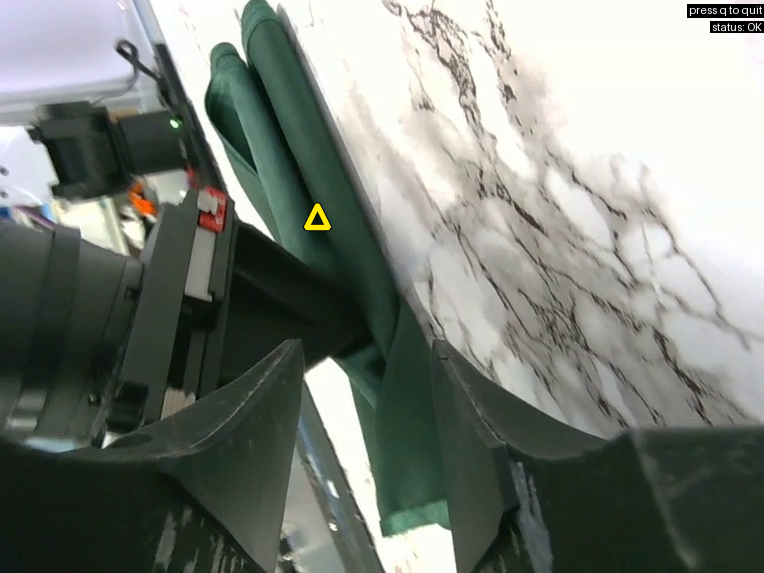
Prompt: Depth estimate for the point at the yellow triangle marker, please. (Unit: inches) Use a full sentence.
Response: The distance from the camera to the point at the yellow triangle marker is 8.3 inches.

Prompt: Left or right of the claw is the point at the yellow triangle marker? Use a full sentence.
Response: Relative to my fingers, the point at the yellow triangle marker is on my left.

